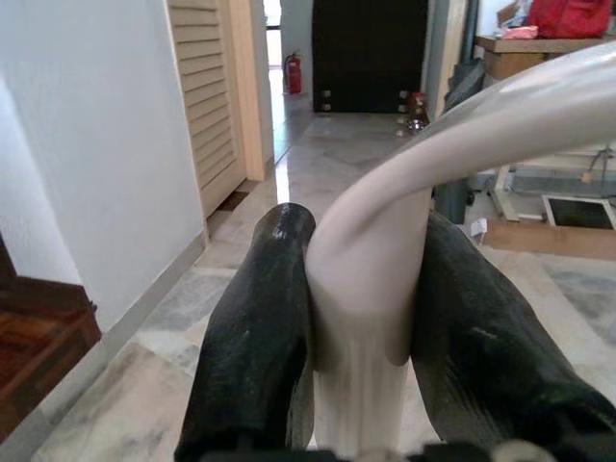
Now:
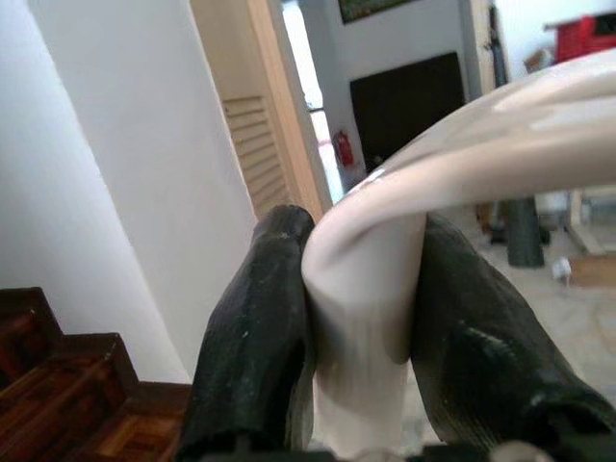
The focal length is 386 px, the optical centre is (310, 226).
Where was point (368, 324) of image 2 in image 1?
moved
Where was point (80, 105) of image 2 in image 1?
out of view
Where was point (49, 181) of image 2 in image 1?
out of view
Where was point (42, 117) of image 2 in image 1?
out of view
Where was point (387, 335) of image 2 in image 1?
on the gripper
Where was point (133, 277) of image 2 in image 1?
[16, 149]
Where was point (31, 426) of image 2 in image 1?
out of view
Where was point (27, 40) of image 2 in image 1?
out of view
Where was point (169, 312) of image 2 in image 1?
[63, 201]
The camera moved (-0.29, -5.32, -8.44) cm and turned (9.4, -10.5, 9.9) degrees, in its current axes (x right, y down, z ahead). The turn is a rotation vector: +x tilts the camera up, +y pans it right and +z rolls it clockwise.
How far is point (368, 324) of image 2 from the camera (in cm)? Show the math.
In image 1: it moved, so can't triangulate
Estimated depth ~ 6.6 cm
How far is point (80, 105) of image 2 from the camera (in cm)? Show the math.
In image 1: out of view, so can't triangulate
Estimated depth ~ 81.8 cm
